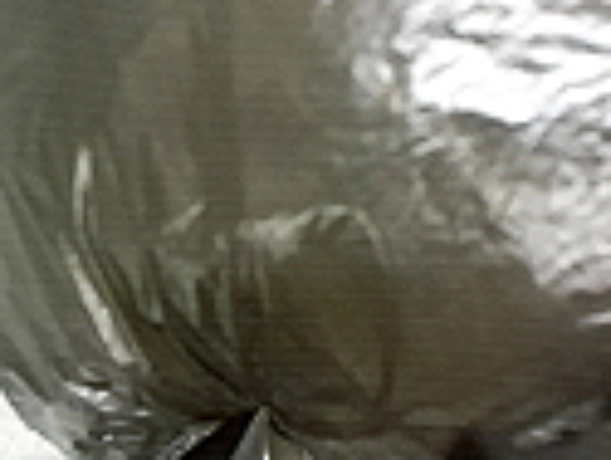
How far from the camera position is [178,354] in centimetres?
12.0

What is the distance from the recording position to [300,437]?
12.3 cm

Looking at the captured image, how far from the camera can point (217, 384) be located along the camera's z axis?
12.0cm

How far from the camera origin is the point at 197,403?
12.5cm

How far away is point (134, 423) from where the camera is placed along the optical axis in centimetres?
13.6

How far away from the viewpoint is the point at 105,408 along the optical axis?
0.446ft

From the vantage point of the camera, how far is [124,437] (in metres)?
0.141
